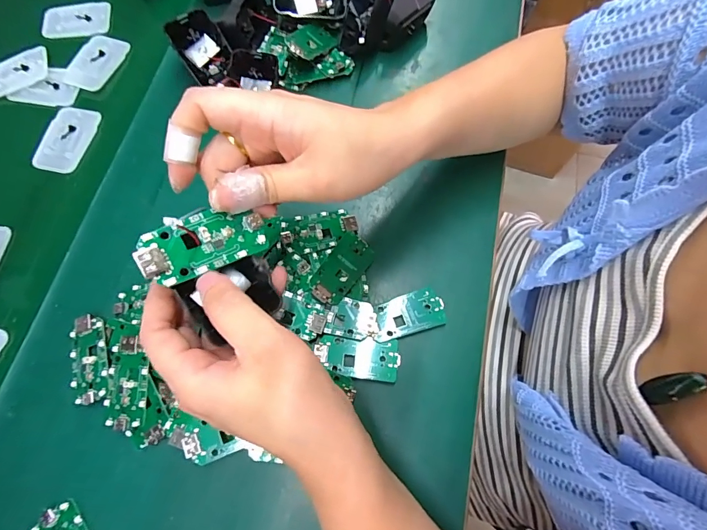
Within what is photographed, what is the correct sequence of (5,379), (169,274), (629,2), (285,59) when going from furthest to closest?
(285,59), (5,379), (629,2), (169,274)

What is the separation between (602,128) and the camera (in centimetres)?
28.4

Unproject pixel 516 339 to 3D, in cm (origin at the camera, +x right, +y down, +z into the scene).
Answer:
(13.9, 6.3, 32.7)

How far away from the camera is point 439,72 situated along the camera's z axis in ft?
1.285

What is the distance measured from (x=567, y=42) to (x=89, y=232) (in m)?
0.402

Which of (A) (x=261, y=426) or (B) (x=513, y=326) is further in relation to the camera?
(B) (x=513, y=326)

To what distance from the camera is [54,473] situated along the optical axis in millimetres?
267

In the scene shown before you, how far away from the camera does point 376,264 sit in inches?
12.55

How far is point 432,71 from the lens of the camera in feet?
1.278

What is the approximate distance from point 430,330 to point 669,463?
0.156 meters

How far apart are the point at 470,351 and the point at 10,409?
1.130 feet

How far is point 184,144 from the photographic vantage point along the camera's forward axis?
0.187 meters

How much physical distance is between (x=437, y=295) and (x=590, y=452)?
0.146 metres

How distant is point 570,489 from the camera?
0.212 meters

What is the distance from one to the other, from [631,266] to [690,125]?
0.078 meters

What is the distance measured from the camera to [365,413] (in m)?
0.276

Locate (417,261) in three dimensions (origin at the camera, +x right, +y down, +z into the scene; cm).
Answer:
(5.3, -0.3, 32.1)

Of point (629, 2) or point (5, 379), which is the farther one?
point (5, 379)

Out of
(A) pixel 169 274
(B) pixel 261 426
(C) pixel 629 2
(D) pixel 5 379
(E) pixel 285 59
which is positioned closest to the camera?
(B) pixel 261 426

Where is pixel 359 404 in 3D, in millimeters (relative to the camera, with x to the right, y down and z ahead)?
(5, 101, 278)

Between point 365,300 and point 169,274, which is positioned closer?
point 169,274

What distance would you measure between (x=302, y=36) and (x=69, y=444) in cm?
38.8

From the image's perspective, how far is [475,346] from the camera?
292 mm
